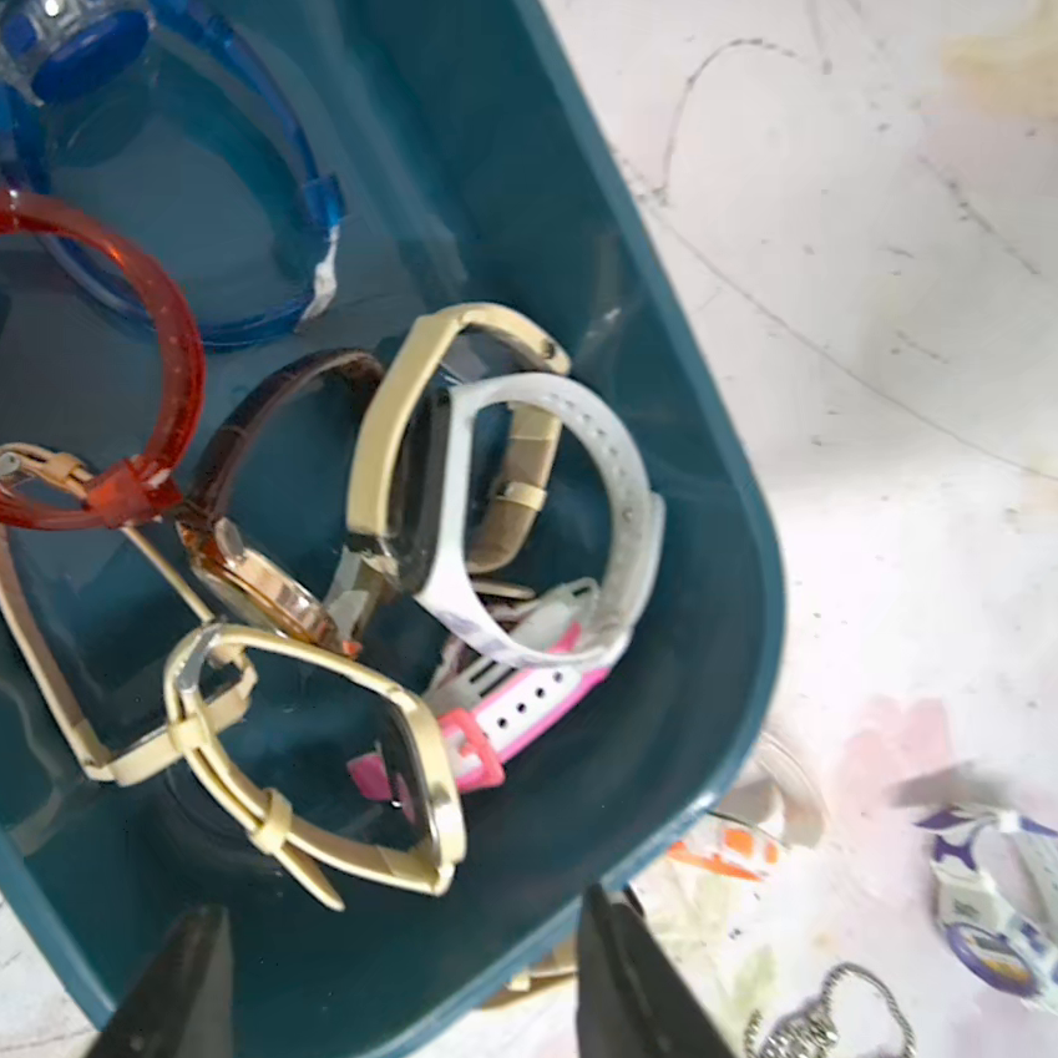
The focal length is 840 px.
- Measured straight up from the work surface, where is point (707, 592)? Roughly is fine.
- 45 millimetres
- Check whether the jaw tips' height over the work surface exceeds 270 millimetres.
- no
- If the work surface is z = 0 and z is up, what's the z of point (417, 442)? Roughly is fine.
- 35 millimetres
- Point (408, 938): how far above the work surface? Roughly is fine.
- 51 millimetres
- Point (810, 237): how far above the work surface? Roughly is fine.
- 0 millimetres
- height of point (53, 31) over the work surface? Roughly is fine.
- 37 millimetres
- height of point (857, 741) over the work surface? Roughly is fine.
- 0 millimetres
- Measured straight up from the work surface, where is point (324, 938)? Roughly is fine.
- 43 millimetres
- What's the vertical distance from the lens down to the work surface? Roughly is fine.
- 222 millimetres
